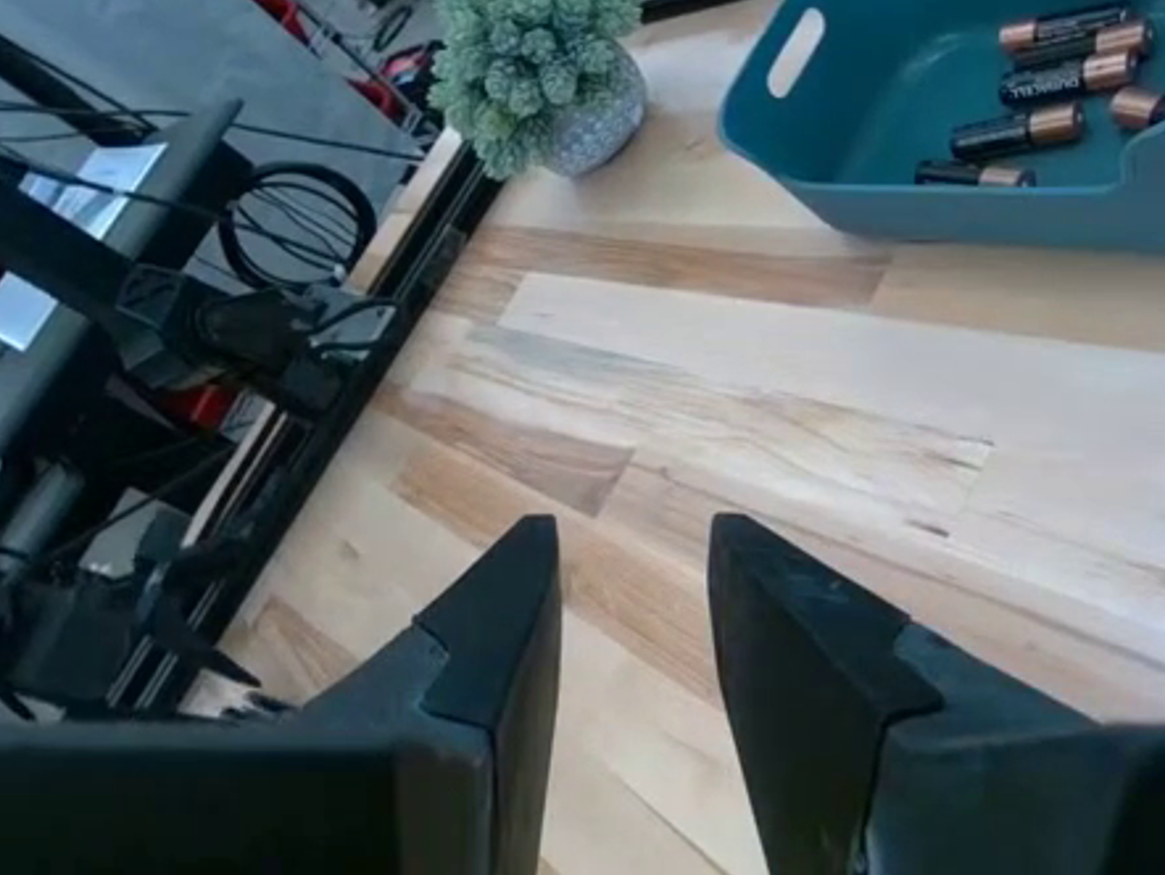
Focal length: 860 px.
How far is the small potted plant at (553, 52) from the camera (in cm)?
53.8
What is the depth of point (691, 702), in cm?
33.0
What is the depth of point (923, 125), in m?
0.396
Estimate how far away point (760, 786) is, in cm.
8.5
